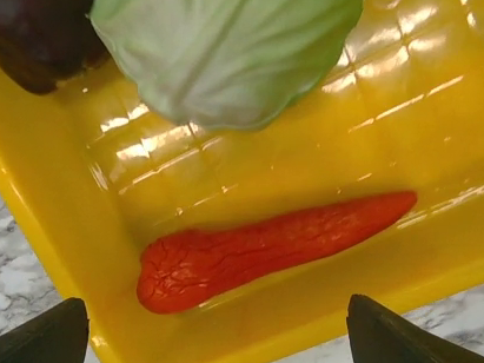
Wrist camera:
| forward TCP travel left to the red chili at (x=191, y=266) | 5.5 cm |
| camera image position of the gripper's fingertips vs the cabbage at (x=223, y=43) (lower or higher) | lower |
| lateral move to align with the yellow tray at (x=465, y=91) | 11.7 cm to the right |
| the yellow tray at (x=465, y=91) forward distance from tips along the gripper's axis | 11.5 cm |
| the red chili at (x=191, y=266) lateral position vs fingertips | 1.4 cm to the left |
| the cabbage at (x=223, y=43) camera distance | 14.9 cm |
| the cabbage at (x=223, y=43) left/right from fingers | 0.3 cm to the right |
